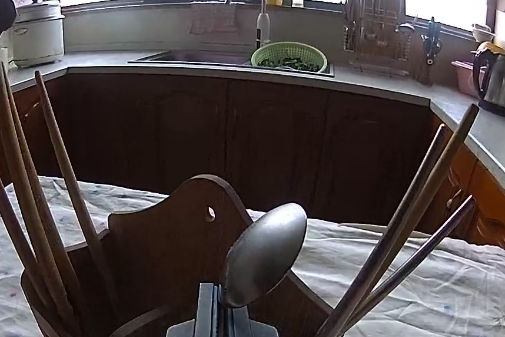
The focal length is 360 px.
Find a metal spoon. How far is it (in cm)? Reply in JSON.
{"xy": [262, 256], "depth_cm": 10.6}
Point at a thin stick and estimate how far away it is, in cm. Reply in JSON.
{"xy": [95, 248], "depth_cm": 19.6}
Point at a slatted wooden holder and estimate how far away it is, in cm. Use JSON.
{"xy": [173, 245], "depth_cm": 17.8}
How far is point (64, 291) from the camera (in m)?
0.178
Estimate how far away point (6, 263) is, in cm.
37.2
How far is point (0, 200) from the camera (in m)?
0.152
